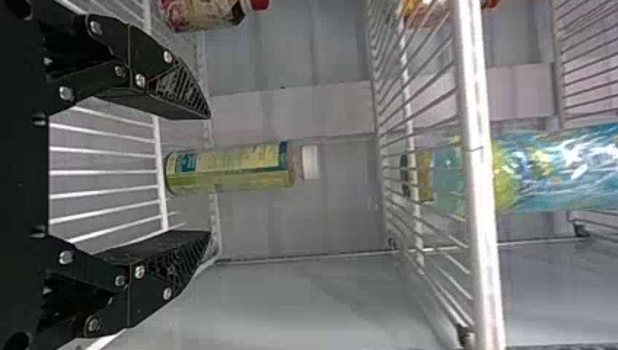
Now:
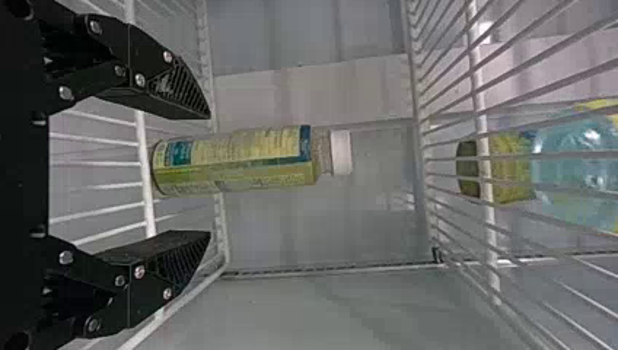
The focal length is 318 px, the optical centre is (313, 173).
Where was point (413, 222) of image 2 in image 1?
[374, 217]
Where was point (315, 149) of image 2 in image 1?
[290, 160]
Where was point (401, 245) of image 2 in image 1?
[365, 237]
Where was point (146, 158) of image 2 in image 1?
[161, 166]
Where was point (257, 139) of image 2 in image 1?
[246, 153]
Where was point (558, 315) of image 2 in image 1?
[441, 272]
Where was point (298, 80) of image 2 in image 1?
[280, 101]
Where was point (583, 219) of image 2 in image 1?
[449, 210]
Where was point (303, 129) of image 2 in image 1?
[282, 144]
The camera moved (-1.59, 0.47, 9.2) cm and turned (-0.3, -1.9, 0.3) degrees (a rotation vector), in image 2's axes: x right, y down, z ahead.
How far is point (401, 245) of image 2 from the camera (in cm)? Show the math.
In image 1: (365, 237)
Lens distortion: small
Without the rotation = (365, 237) rotated by (0.3, 1.9, -0.3) degrees = (376, 235)
Shift in x = 376 - 401 = -25 px
Pixels from centre = 376 - 313 = 63 px
Depth = (focal length * move right - pixels from centre * move ahead) / shift = (318 * (-1.59) - 63 * 9.2) / (-25) = (-505.62 - 579.6) / (-25) = -1085.22 / (-25) = 43.4 cm
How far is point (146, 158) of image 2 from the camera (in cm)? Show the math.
In image 1: (161, 166)
Lens distortion: small
Without the rotation = (161, 166) rotated by (0.3, 1.9, -0.3) degrees = (174, 165)
Shift in x = 174 - 146 = 28 px
Pixels from centre = 174 - 313 = -139 px
Depth = (focal length * move right - pixels from centre * move ahead) / shift = (318 * (-1.59) - (-139) * 9.2) / 28 = (-505.62 - (-1278.8)) / 28 = 773.18 / 28 = 27.6 cm
